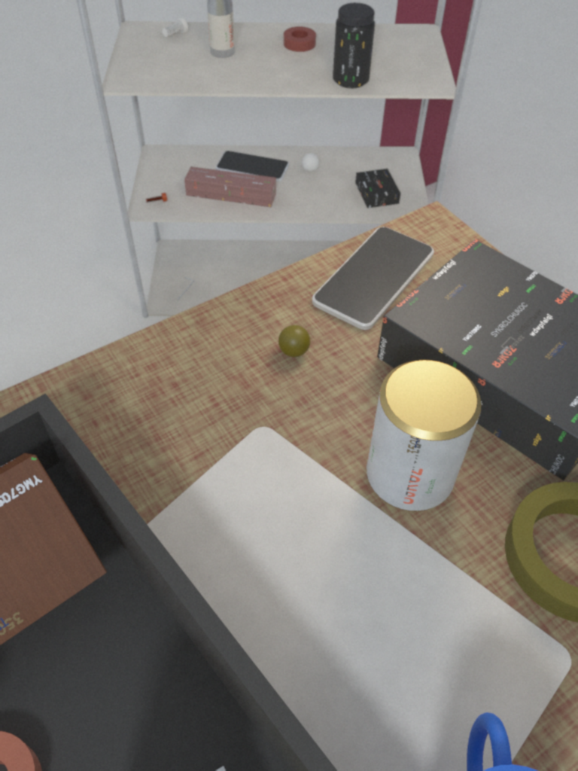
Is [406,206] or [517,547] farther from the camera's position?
[406,206]

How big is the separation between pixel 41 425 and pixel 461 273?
15.82 inches

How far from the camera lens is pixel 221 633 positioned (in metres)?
0.451

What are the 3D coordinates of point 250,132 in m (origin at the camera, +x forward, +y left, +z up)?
(2.198, 0.118, 0.772)

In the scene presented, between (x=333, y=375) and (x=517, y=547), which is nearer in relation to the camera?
(x=517, y=547)

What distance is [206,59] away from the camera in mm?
1347

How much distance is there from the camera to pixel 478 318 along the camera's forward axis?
0.648 meters

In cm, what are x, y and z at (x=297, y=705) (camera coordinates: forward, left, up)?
(49.5, -0.6, -21.9)

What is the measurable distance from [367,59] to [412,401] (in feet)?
3.053

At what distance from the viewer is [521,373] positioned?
0.608 metres

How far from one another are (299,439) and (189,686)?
8.80 inches

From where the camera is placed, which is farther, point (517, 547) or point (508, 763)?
point (517, 547)

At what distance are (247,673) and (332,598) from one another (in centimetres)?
12.2

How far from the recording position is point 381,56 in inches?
53.67

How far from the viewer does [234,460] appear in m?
0.618

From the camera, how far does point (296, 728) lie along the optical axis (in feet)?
1.367

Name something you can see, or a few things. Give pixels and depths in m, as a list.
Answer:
- ball [294, 340]: 0.669 m

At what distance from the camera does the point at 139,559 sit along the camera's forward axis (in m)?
0.524
